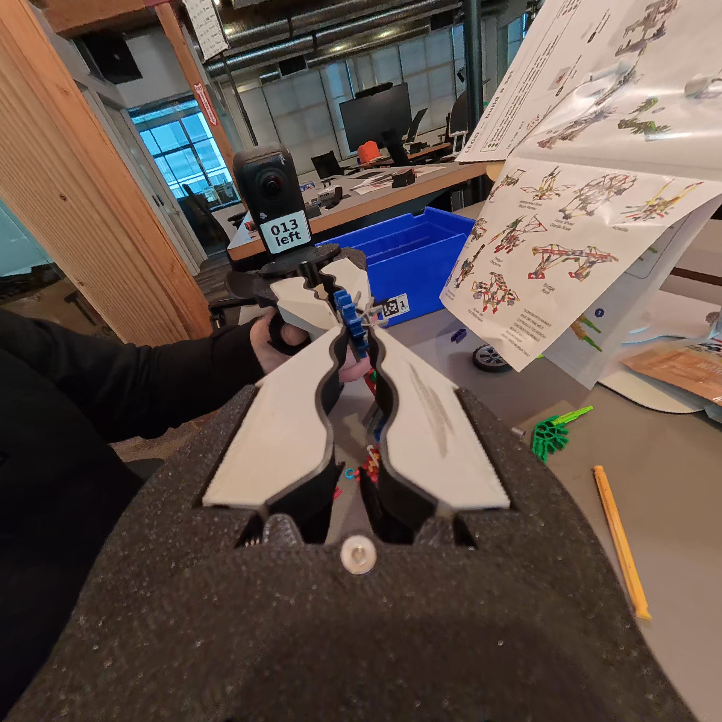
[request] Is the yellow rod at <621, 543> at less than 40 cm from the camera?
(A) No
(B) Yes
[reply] B
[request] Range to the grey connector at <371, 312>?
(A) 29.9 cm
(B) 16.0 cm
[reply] B
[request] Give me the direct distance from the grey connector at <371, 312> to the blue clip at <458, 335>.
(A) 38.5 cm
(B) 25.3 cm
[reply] B
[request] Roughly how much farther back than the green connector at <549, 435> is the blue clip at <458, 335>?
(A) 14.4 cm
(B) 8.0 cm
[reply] A
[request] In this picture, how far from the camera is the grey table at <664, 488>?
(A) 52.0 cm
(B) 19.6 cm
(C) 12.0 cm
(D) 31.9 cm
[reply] B
